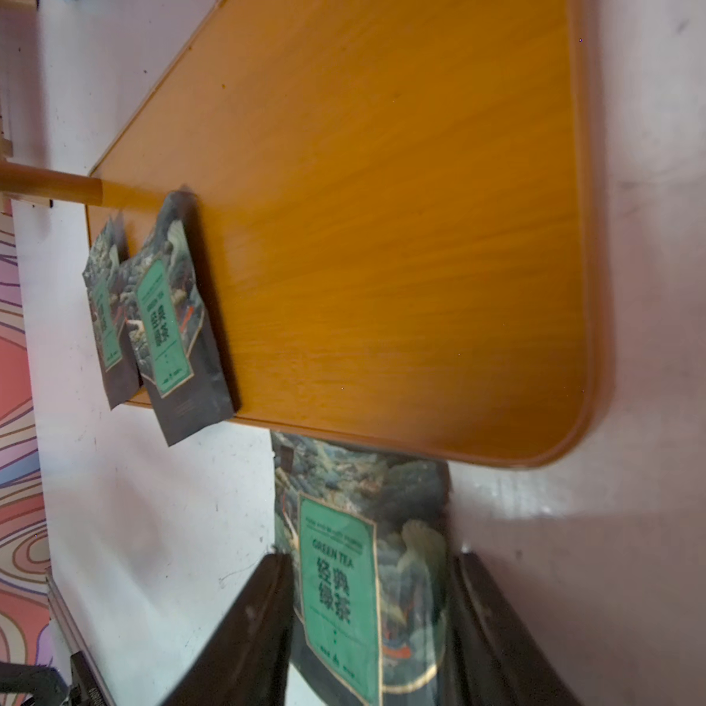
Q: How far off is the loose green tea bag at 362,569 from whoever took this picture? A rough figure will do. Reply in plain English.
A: Roughly 11 centimeters.
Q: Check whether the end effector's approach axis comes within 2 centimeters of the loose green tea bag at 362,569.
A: Yes
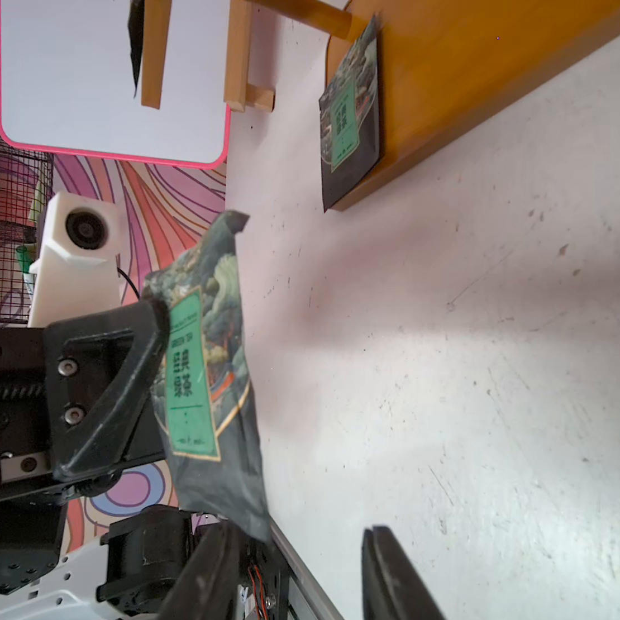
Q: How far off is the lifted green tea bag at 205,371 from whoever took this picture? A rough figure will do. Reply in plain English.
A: Roughly 12 centimeters.
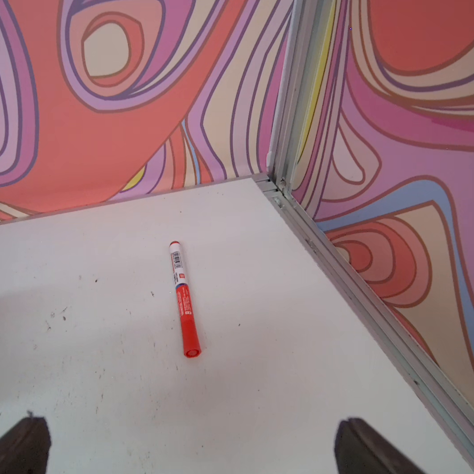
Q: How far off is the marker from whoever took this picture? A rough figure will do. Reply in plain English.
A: Roughly 32 centimeters.
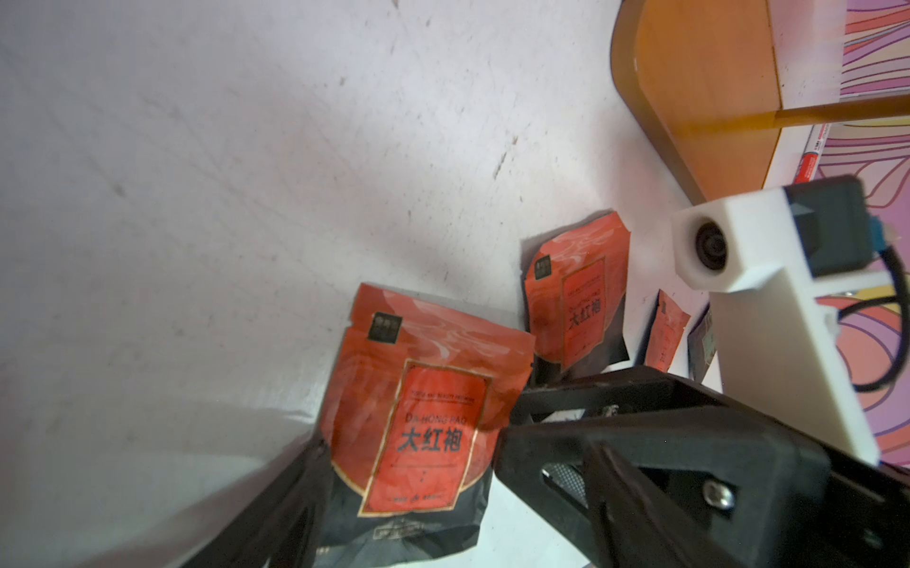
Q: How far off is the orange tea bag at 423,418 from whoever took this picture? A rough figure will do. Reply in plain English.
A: Roughly 11 centimeters.
